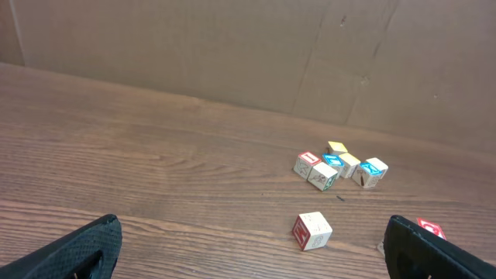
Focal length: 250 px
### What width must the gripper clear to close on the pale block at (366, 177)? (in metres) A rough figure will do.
Approximately 0.04 m.

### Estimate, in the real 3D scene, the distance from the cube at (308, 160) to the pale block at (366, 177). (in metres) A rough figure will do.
Approximately 0.10 m.

